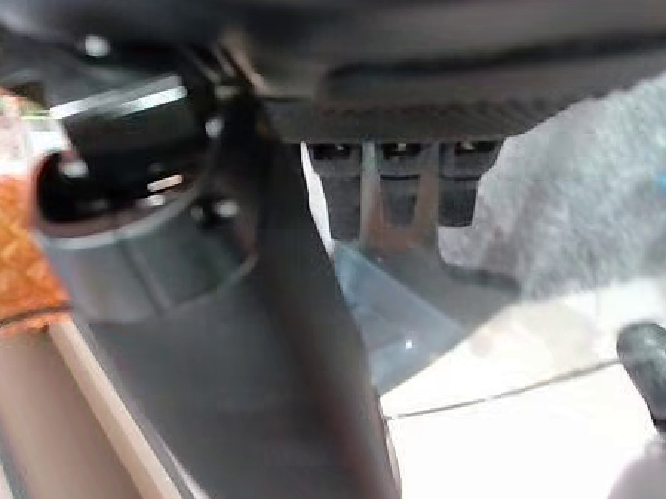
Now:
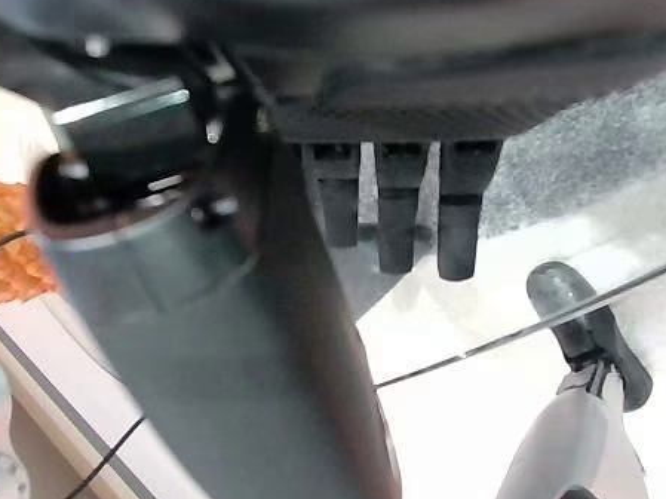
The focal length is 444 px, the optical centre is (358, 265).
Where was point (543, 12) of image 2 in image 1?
on the gripper
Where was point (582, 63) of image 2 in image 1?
on the gripper
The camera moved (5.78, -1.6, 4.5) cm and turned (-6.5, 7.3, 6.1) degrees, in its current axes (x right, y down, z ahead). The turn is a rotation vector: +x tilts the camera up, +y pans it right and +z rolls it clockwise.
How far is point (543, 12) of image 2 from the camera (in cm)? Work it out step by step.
Match in image 1: it moves with the camera, so can't triangulate
Depth by eye ≈ 4.5 cm
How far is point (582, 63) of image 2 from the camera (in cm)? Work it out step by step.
Match in image 1: it moves with the camera, so can't triangulate
Depth by eye ≈ 5.1 cm
